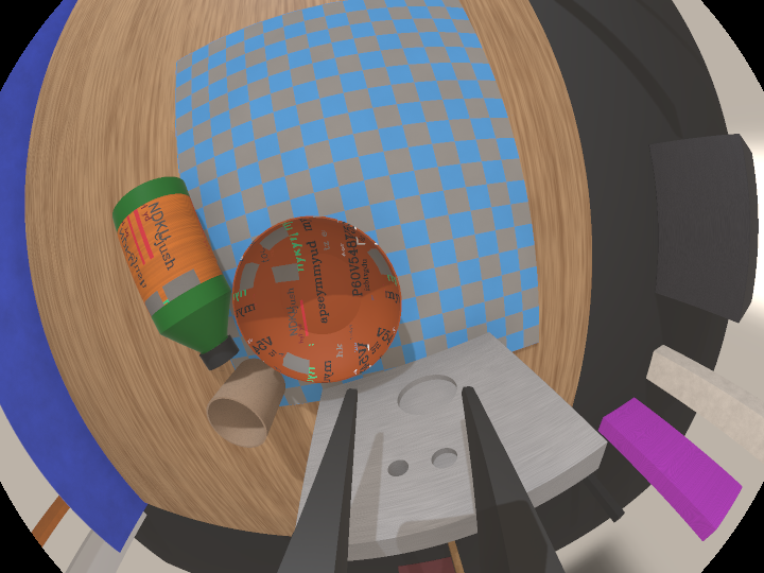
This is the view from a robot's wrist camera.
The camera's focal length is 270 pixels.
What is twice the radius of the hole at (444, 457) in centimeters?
1.4cm
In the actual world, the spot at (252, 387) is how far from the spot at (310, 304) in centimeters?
7.8cm
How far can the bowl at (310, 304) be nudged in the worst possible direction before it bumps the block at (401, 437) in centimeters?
2.2cm
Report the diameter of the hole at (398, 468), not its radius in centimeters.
1.1cm
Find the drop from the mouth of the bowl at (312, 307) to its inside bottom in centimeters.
3.0cm
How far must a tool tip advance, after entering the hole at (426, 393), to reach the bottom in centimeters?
0.5cm
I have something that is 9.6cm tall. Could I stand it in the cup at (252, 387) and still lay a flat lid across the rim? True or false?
false
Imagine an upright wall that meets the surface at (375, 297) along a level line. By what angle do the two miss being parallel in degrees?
53°
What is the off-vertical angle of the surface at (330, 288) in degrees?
90°
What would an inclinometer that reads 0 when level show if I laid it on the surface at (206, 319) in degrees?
58°
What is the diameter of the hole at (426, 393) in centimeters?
4.2cm
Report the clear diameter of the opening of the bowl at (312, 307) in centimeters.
11.4cm
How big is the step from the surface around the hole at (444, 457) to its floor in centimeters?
0.5cm
